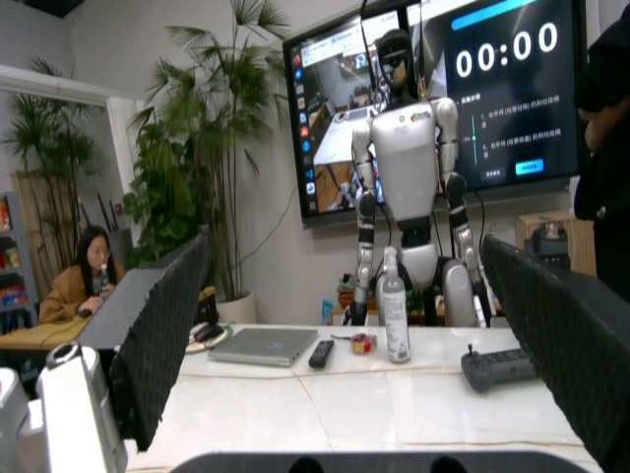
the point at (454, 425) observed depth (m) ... 0.57
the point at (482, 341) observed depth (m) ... 0.82
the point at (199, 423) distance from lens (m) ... 0.72
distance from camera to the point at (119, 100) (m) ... 3.15
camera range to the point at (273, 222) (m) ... 3.06
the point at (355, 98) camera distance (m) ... 2.52
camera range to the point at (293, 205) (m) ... 2.95
